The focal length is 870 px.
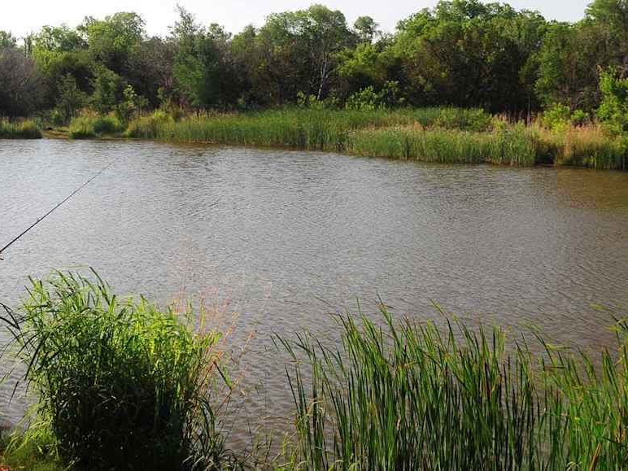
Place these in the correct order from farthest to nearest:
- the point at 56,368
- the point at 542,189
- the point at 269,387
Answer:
1. the point at 542,189
2. the point at 269,387
3. the point at 56,368

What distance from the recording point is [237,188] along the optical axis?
19.4 meters

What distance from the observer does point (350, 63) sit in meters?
44.3

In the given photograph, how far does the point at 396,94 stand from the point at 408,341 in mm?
39115

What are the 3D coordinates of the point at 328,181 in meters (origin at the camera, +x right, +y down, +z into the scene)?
(0.34, -1.30, 21.11)

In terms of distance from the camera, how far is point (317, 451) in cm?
453

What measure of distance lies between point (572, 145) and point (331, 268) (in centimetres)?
1752

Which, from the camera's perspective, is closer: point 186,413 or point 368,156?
point 186,413

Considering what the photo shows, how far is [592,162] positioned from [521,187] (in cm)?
658

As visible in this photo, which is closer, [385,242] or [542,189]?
[385,242]

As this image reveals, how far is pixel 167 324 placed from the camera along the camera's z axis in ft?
16.2

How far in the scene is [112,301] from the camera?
5004 mm

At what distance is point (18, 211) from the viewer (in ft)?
48.6

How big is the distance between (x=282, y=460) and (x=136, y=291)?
4424 mm

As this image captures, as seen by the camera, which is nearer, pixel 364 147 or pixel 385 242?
pixel 385 242

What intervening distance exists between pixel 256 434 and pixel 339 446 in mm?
563

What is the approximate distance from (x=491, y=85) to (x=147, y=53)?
1904cm

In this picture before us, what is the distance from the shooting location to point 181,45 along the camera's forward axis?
4723 centimetres

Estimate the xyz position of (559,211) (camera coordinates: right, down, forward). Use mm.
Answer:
(4698, -454, 17086)

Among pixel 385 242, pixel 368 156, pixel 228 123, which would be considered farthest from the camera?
pixel 228 123

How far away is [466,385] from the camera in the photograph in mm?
4224

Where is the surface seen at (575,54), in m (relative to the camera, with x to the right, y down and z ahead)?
(11.04, -7.69, 37.69)

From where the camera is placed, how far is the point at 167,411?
15.2 feet
